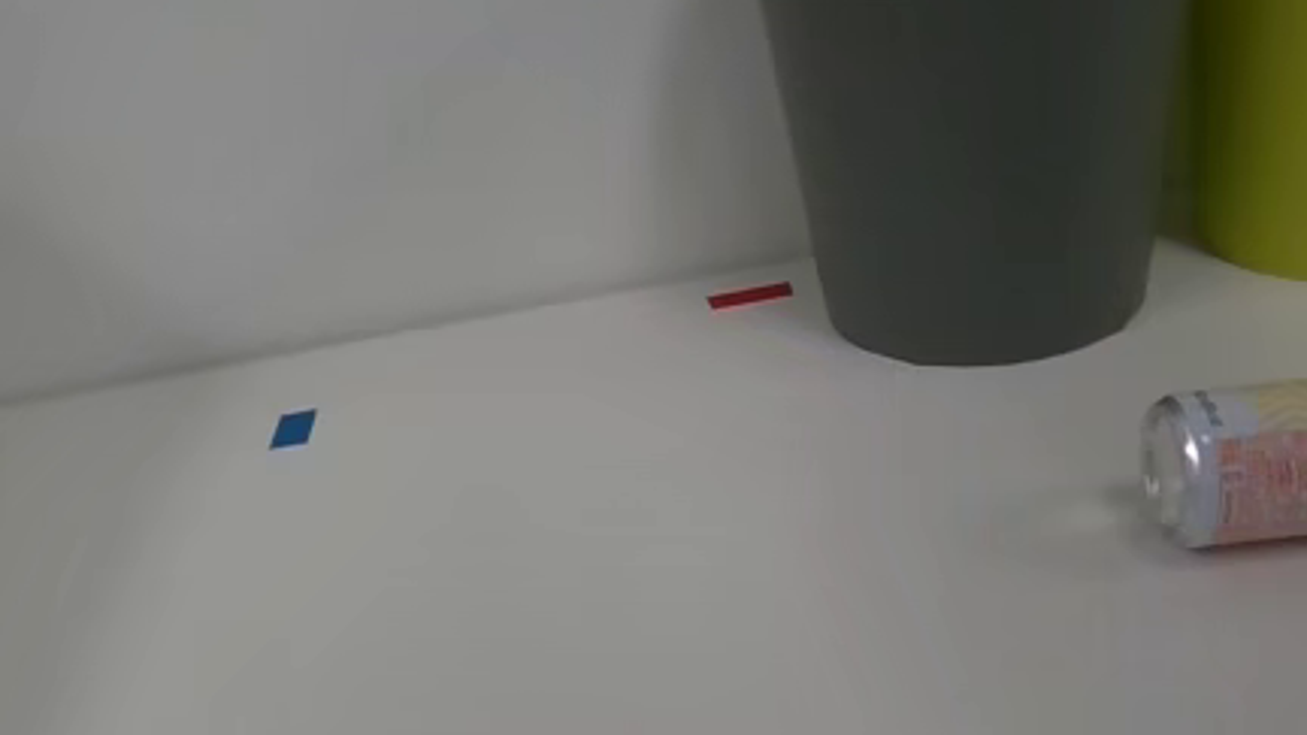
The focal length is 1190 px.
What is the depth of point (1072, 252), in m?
0.511
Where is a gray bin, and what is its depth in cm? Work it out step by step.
Pixel: (975, 34)
Edge pixels: (784, 103), (1182, 27)
Apparent size = sqrt((1182 - 784)^2 + (103 - 27)^2) = 405 px
Physical size ≈ 16.7 cm
Distance = focal length * physical size / apparent size = 1190 * 16.7 / 405 = 49.1 cm
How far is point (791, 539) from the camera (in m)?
0.447
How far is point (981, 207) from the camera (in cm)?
49.5
